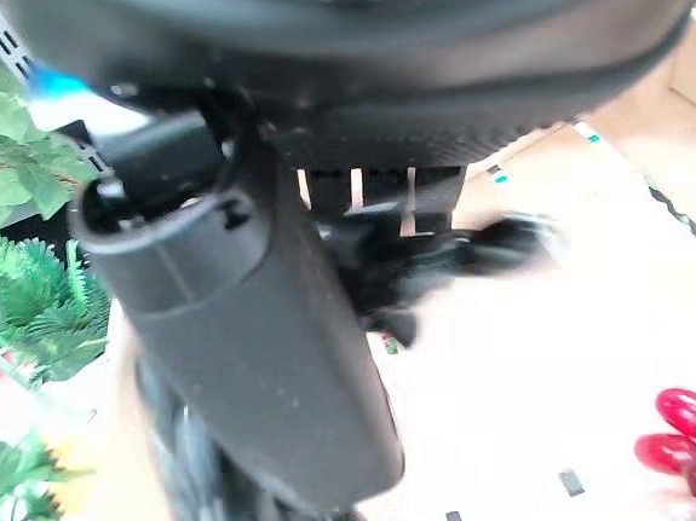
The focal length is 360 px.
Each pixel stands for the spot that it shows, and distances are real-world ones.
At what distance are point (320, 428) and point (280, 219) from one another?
0.046 metres

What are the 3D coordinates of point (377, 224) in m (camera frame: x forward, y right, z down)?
(0.115, 0.009, -0.011)

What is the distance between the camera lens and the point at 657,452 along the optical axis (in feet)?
0.554

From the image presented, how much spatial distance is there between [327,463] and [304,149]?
0.070 m

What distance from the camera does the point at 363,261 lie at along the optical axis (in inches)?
4.31

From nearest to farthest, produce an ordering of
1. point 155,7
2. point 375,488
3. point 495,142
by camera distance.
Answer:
point 155,7 < point 495,142 < point 375,488

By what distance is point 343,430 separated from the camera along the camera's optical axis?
0.262ft

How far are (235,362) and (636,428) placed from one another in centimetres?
21.5

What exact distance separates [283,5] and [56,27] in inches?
1.07

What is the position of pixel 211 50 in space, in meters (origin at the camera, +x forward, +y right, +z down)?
(0.046, -0.017, -0.026)

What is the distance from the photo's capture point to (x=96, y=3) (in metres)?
0.040

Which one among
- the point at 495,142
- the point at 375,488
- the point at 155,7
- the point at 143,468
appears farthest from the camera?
the point at 143,468

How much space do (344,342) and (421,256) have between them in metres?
0.047

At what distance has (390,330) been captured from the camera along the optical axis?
0.114 meters

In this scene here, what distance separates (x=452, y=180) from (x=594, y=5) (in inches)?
2.37

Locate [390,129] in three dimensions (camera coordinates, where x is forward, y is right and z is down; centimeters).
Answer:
(6.3, 0.7, -2.2)

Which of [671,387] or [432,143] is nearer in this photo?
[432,143]

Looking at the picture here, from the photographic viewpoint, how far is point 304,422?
0.246 feet

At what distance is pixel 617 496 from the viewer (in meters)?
0.173

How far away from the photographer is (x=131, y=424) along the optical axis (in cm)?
18.9

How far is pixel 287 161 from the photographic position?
0.256 feet

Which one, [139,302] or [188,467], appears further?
[188,467]

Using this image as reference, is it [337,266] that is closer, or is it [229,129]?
[229,129]
